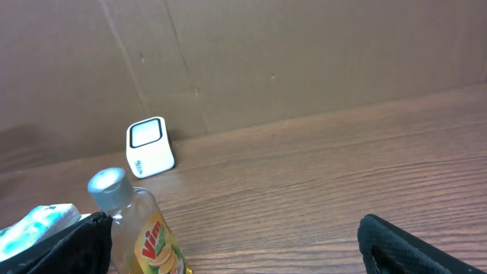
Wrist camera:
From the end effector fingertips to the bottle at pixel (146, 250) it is 6.6 inches.
